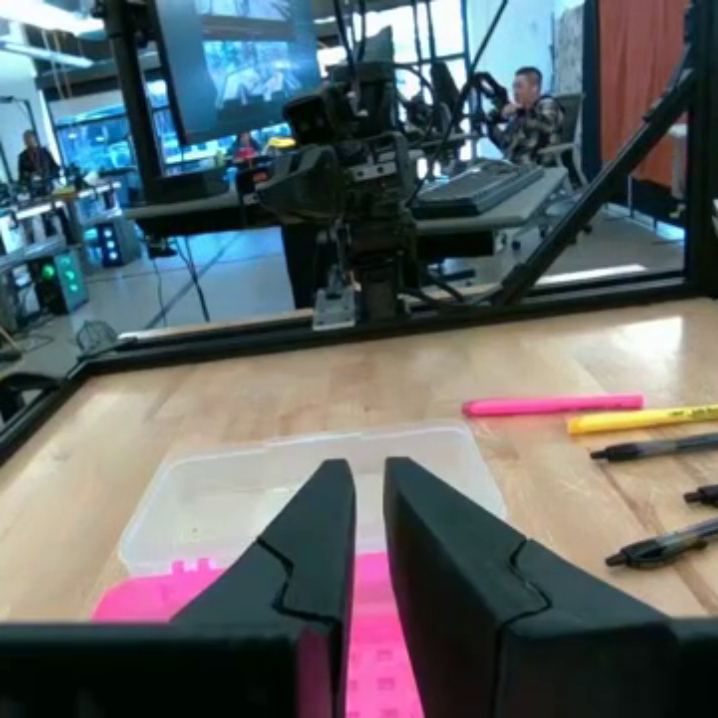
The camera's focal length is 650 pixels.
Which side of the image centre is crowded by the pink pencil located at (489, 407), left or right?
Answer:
right
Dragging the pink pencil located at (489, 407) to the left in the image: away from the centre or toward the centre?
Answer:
toward the centre
